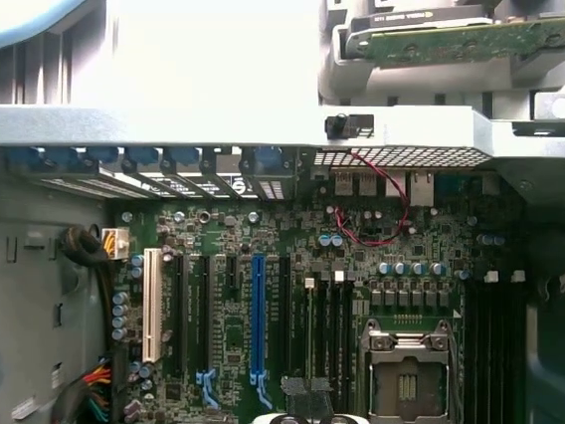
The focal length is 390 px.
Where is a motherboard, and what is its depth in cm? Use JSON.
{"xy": [244, 298], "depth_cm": 31.0}
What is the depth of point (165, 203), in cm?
31.2
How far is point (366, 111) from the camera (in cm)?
15.9
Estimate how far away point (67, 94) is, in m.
0.330
